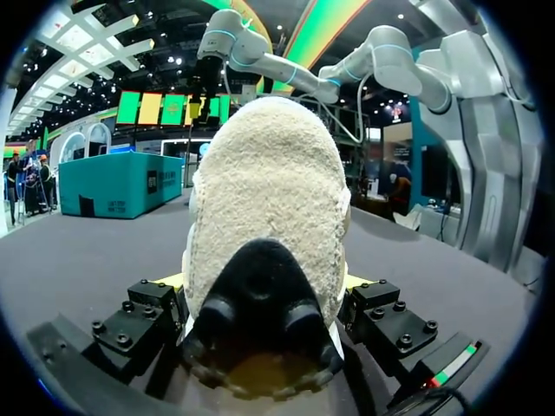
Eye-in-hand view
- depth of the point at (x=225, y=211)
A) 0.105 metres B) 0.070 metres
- B)
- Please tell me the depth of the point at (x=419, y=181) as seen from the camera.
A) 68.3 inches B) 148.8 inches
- A)
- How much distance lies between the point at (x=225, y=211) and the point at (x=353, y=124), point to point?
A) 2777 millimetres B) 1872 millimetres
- A)
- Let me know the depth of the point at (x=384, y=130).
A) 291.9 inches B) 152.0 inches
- B)
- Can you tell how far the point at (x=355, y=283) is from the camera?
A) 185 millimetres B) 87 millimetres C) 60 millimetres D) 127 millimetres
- B)
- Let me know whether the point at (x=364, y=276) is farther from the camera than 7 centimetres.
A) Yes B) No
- A)
